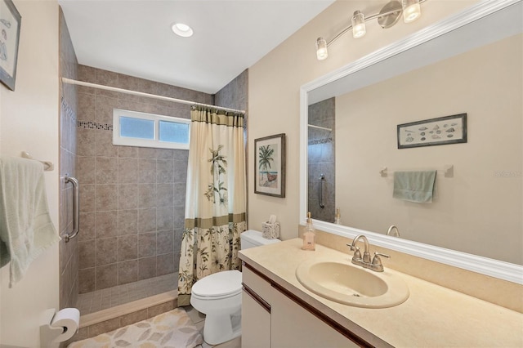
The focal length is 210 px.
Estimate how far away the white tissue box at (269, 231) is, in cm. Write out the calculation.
Opposite edges: (262, 230), (280, 230)
Real size ≈ 15.8 cm
Size in pixels = 280 − 262 = 18 px
Depth = focal length × real size / size in pixels = 210 × 15.8 / 18 = 184.3 cm
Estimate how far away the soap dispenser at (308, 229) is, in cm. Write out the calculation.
Opposite edges: (309, 212), (309, 250)
Real size ≈ 25.6 cm
Size in pixels = 250 − 212 = 38 px
Depth = focal length × real size / size in pixels = 210 × 25.6 / 38 = 141.5 cm
